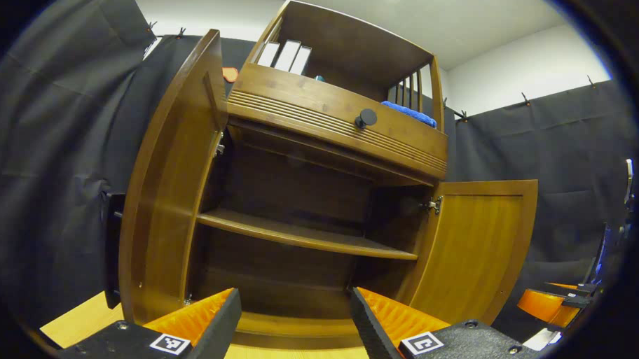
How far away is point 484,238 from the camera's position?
1.108 feet

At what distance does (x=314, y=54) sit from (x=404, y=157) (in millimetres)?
621

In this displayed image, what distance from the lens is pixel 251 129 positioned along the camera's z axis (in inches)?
16.25

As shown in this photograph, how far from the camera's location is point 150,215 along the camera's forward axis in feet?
0.489

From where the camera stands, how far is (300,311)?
600mm

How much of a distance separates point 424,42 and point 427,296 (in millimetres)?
2615

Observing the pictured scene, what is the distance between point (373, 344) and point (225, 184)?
0.712m

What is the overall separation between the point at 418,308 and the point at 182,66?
65.3 cm

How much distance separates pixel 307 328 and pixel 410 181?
0.523 metres

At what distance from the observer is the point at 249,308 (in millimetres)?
541

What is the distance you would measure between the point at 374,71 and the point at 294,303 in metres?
1.050

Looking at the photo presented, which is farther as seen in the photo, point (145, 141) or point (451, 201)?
point (451, 201)

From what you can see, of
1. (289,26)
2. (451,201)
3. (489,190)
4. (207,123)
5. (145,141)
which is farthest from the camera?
(289,26)

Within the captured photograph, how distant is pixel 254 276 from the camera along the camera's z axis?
29.75 inches

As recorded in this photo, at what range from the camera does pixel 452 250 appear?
0.407m

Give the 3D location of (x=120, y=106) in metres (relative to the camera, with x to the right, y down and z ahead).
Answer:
(-0.874, -0.382, 0.657)

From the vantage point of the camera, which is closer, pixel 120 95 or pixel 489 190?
pixel 489 190

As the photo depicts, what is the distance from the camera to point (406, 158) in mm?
484

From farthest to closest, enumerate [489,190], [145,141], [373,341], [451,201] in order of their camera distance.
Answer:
[451,201] > [489,190] > [145,141] > [373,341]

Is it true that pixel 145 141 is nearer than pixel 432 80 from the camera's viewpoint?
Yes

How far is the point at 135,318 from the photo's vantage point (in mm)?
110

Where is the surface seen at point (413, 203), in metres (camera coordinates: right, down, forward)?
(0.268, 0.076, 0.599)

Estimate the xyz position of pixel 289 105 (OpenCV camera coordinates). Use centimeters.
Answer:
(-5.6, -16.6, 41.7)
